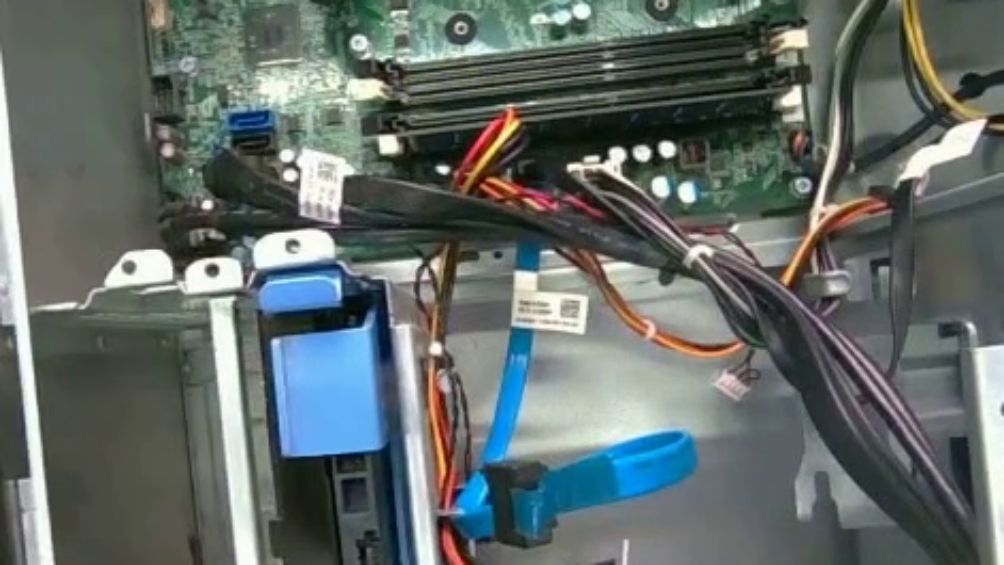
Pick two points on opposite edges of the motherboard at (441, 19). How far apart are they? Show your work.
Actual span ≈ 24.3 cm
Endpoints: (146, 19), (798, 19)
Span in the image = 798 - 146 = 652 px
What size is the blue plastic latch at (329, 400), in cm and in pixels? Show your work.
Actual span ≈ 2.6 cm
Endpoints: (323, 333), (334, 454)
Span in the image = sqrt((334 - 323)^2 + (454 - 333)^2) = 121 px
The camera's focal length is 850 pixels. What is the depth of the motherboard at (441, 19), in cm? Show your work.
Depth = focal length * actual span / span in the image = 850 * 24.3 / 652 = 31.7 cm
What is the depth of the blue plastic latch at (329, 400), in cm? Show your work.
Depth = focal length * actual span / span in the image = 850 * 2.6 / 121 = 18.3 cm
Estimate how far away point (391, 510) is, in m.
0.188
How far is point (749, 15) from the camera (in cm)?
31.1
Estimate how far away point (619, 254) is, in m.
0.261
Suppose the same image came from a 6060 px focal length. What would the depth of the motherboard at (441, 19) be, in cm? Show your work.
Depth = focal length * actual span / span in the image = 6060 * 24.3 / 652 = 225.9 cm
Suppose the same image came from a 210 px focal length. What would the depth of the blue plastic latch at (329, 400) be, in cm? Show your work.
Depth = focal length * actual span / span in the image = 210 * 2.6 / 121 = 4.5 cm
